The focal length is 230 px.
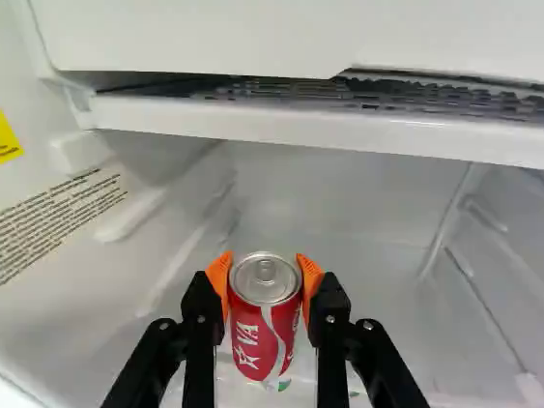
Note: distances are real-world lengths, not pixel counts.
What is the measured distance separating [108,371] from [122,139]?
0.175m

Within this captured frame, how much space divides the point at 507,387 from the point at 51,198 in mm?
436

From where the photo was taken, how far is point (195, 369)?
0.302 ft

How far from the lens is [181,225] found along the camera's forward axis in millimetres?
252

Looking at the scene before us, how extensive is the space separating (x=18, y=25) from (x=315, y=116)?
0.462 ft

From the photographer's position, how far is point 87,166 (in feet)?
0.450

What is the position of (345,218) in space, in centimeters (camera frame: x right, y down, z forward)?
(13.7, 2.8, 42.7)

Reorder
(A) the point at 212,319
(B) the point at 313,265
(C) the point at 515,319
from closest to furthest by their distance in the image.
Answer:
(A) the point at 212,319 → (B) the point at 313,265 → (C) the point at 515,319

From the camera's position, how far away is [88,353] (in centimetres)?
14.4

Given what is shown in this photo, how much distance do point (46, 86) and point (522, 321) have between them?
1.468ft

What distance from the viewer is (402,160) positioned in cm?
36.8

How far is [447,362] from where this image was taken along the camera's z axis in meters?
0.308

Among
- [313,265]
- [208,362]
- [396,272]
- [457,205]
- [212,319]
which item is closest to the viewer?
[208,362]

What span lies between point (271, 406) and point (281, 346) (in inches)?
9.22

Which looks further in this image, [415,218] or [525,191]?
[415,218]

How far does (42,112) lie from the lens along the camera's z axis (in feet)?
0.369

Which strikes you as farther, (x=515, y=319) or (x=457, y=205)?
(x=457, y=205)

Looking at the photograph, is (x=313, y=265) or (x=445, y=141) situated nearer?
(x=445, y=141)

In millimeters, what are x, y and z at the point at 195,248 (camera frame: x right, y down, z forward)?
(-97, 58, 288)

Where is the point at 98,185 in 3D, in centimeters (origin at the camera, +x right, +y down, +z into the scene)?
(-11.1, -1.2, 14.6)

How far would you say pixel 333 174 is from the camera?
0.400m

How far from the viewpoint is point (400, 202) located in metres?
0.395

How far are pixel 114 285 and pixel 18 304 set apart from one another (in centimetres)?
6.1
